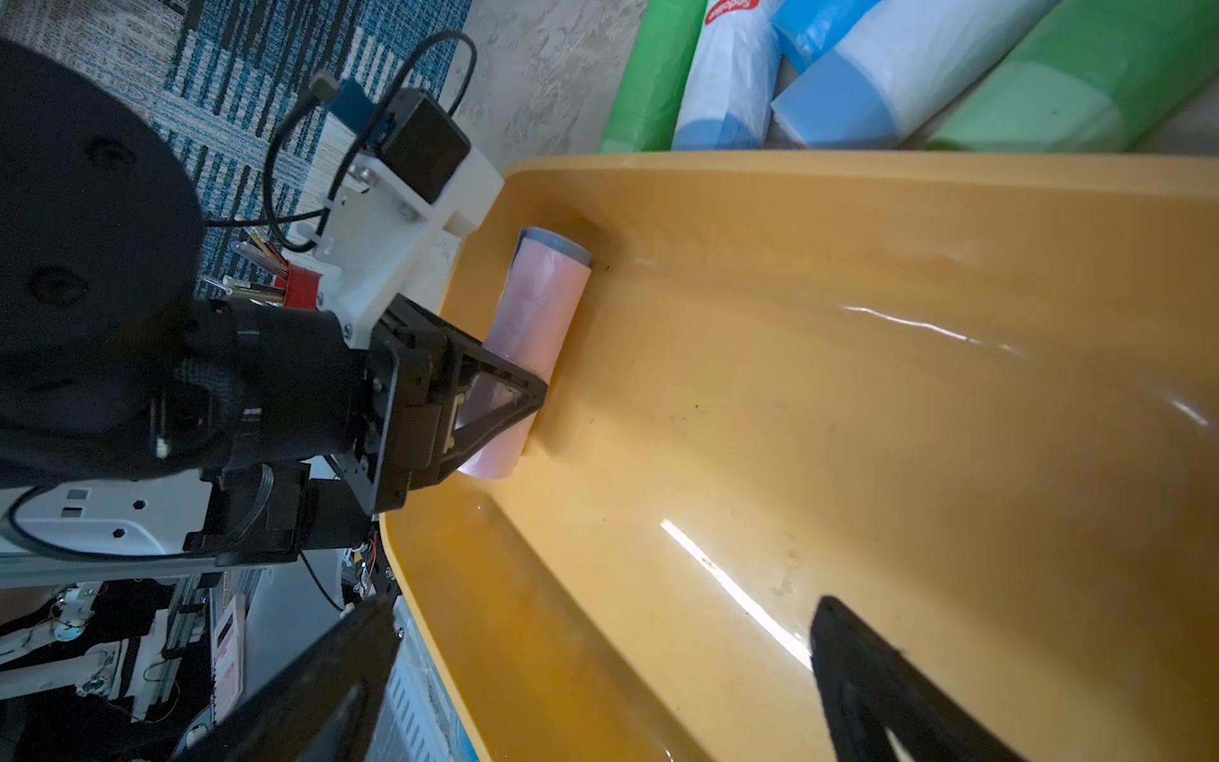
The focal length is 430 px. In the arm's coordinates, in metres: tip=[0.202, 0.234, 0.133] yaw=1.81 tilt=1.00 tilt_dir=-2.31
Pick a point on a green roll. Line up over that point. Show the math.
Green roll: at (1102, 35)
Where the gripper would land: (792, 578)
Gap right in the image ≈ 0.118 m
Gap up in the image ≈ 0.143 m
Image right, in the arm's axes = (cos(yaw), sin(yaw)) = (cos(1.81), sin(1.81)) = (-0.237, 0.972)
Image up, in the arm's axes = (-sin(yaw), cos(yaw)) = (-0.972, -0.237)
Move = gap right × image right + gap up × image up = 0.118 × (-0.237, 0.972) + 0.143 × (-0.972, -0.237) = (-0.167, 0.081) m
Target = tip + move = (0.202, 0.234) + (-0.167, 0.081) = (0.035, 0.315) m
Length of the move = √((-0.167)² + 0.081²) = 0.186 m
Lined up before moving (within 0.02 m)? 0.186 ≥ 0.02, so no
